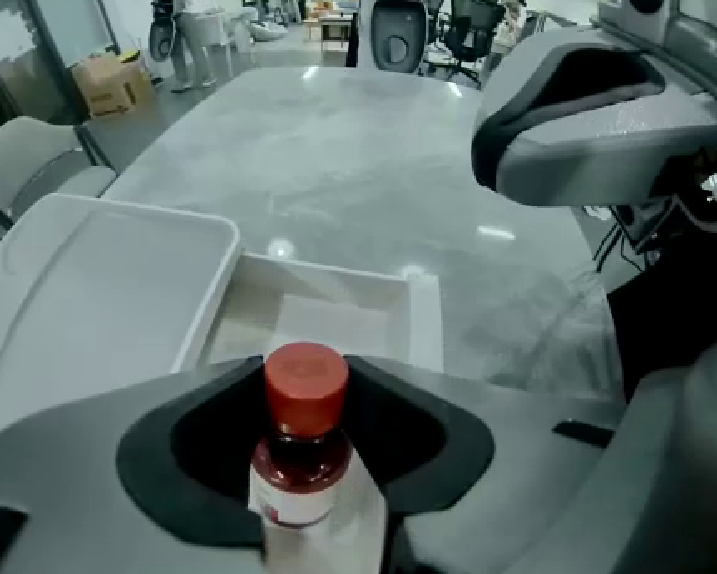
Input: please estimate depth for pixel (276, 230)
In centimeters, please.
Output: approximately 25.2 centimeters
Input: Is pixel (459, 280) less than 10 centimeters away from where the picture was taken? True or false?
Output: false
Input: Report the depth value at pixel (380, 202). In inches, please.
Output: approximately 11.3 inches
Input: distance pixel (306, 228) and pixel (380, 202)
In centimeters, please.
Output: approximately 9.4 centimeters
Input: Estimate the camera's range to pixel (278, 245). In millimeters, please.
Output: approximately 241 millimeters
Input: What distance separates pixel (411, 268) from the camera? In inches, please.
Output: approximately 9.7 inches
